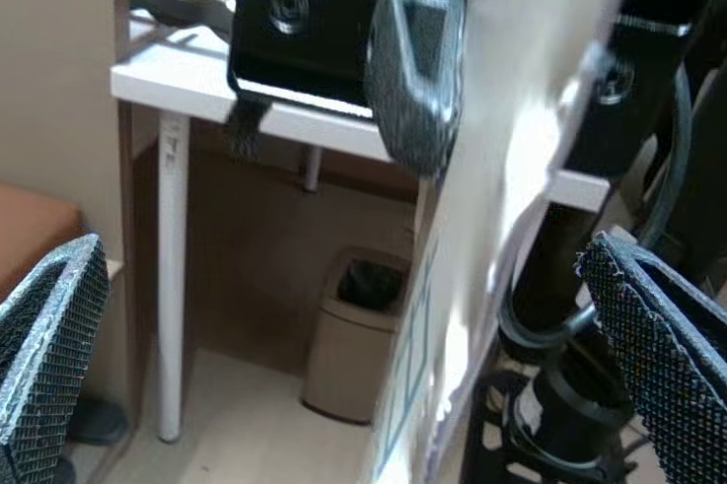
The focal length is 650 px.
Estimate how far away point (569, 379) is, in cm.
54.8
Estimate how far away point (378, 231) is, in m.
1.889
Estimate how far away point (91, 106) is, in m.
0.816
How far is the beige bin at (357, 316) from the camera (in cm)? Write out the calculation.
Actual span ≈ 34.2 cm
Edge pixels: (333, 417), (374, 251)
Span in the image = √((374 - 333)² + (417 - 251)²) = 171 px
Distance = focal length × actual span / span in the image = 650 × 34.2 / 171 = 130.0 cm
